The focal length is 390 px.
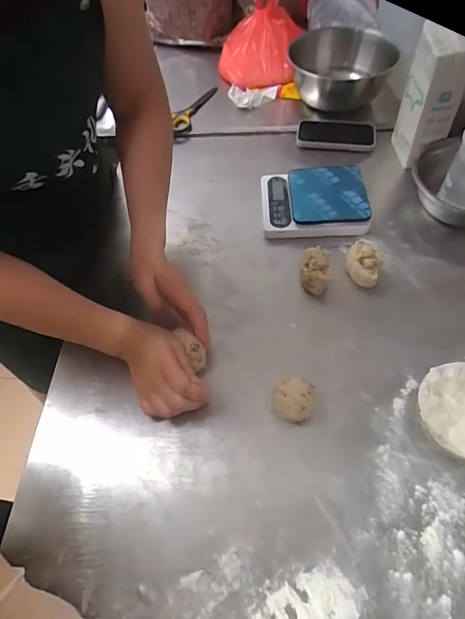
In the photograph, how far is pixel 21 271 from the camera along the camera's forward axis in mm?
459

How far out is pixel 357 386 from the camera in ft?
1.646

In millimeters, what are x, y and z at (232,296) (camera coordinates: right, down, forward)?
(0, -20, 595)

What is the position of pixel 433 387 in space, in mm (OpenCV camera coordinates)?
(228, 89, 442)

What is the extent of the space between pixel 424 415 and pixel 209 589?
0.951ft

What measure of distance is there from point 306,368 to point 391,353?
116 millimetres

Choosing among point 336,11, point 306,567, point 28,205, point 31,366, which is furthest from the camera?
point 336,11

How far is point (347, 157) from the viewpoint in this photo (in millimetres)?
759

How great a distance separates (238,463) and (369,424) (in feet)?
0.545

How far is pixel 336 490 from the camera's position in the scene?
1.439 feet

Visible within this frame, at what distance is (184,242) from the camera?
2.143 feet

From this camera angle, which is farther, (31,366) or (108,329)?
(31,366)

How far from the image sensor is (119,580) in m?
0.403

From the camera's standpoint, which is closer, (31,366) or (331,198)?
(331,198)

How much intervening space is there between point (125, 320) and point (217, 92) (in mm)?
621

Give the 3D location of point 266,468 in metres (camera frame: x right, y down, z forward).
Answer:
(0.040, 0.186, 0.457)

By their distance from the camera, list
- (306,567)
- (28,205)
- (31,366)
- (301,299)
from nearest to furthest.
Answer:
(306,567) → (28,205) → (301,299) → (31,366)

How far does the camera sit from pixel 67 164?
45.3 cm

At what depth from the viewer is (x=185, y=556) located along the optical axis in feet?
1.342

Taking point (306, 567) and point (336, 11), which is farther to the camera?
point (336, 11)

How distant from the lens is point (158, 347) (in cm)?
47.9

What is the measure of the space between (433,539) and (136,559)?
31.2 cm

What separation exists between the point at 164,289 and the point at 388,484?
345 mm
